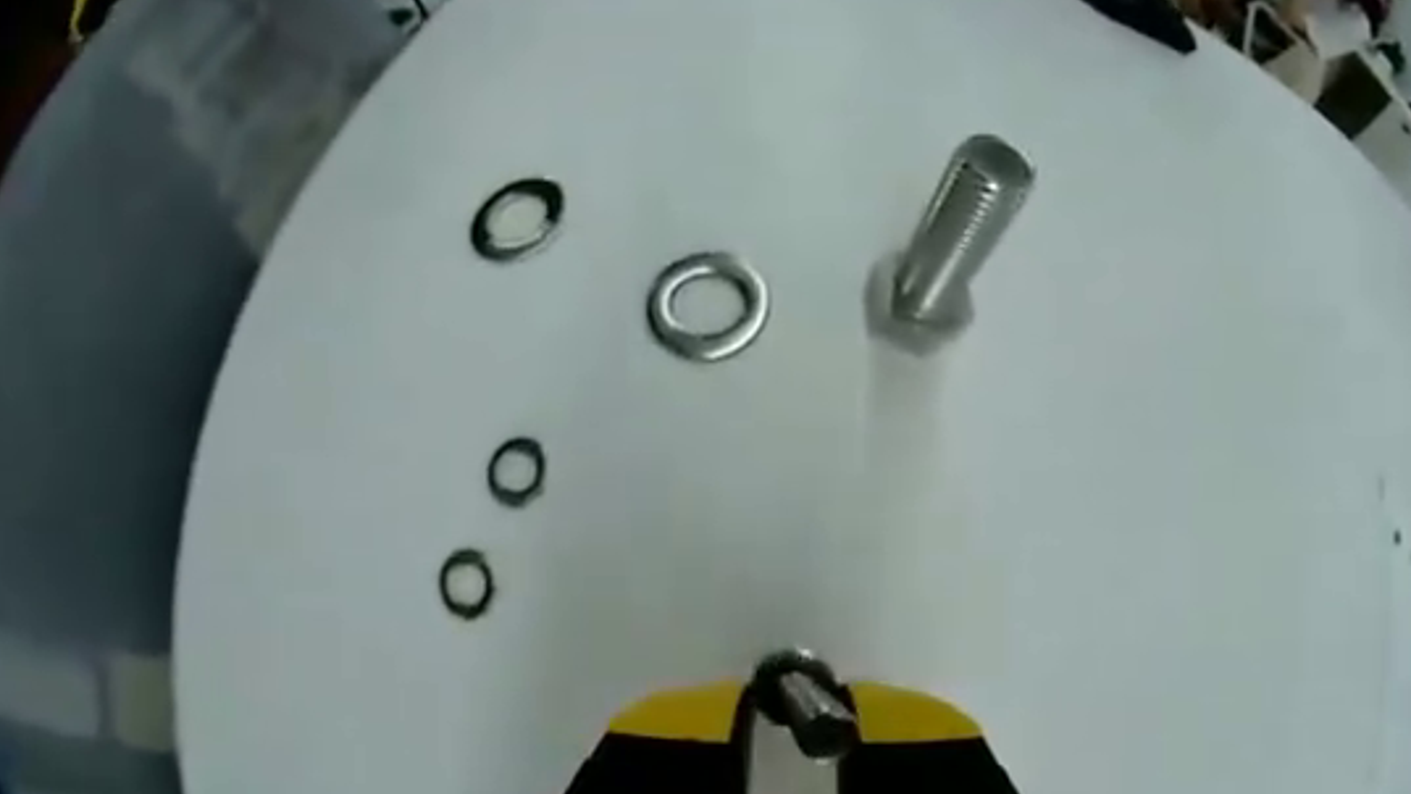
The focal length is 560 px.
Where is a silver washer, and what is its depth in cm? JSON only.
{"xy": [708, 348], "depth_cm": 15.2}
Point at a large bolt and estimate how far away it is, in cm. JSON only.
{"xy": [918, 290], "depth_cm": 14.1}
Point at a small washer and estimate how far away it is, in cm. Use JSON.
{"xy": [521, 448], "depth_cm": 14.1}
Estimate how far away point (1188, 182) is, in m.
0.20
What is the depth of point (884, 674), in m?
0.13
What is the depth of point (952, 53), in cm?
20.9
